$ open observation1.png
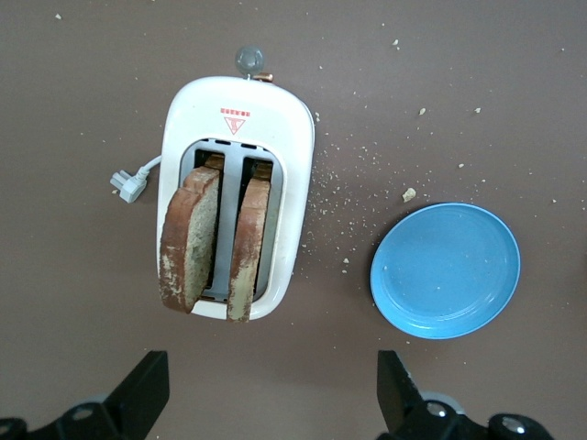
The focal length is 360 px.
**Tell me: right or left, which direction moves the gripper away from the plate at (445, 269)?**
left

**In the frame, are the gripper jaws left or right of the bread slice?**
right

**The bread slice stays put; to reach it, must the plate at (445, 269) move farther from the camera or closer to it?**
closer

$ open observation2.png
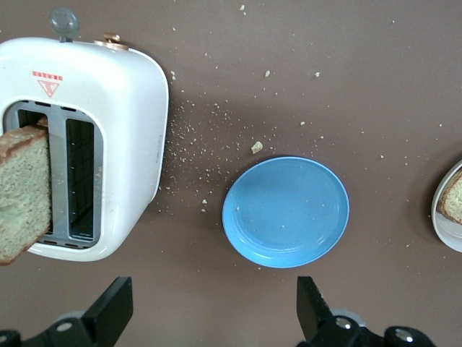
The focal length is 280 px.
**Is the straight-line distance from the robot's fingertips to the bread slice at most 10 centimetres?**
no

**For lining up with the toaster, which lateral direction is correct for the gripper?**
left

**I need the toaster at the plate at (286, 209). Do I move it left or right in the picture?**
right

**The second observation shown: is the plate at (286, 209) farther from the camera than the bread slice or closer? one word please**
farther

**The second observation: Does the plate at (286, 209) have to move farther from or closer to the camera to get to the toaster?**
closer

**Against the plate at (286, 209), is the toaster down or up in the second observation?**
up

